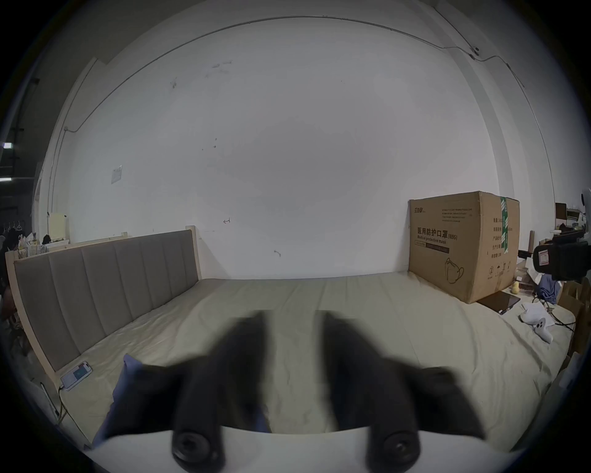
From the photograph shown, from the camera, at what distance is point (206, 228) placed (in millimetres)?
1123

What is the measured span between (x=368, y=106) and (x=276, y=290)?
55.23 inches

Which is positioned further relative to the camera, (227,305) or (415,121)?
(415,121)

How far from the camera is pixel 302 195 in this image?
3.540 feet

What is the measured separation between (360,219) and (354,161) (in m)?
0.385

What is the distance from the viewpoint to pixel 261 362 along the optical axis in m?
0.389

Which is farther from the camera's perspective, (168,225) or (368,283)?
(168,225)

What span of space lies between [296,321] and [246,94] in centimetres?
149.8

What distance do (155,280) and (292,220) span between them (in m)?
0.865

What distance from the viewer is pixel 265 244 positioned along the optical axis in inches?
44.08

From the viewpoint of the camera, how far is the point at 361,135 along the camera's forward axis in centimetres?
101.1

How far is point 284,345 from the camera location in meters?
0.470

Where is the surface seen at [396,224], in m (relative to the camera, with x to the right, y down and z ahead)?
(0.686, -0.088, 1.072)

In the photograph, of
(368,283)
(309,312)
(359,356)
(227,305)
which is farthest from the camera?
(368,283)

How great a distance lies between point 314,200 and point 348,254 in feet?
1.358

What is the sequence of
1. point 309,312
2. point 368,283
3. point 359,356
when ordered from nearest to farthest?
1. point 359,356
2. point 309,312
3. point 368,283

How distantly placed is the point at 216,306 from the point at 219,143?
41.70 inches

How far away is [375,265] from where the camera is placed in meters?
1.105

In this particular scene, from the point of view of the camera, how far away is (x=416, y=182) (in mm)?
1026

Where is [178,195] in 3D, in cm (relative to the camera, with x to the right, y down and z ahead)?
(-87.8, -31.4, 110.1)

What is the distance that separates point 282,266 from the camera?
3.700 feet

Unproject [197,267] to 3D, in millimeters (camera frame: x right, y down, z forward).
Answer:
(-697, 216, 1106)

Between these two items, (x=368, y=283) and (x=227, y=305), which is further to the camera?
(x=368, y=283)
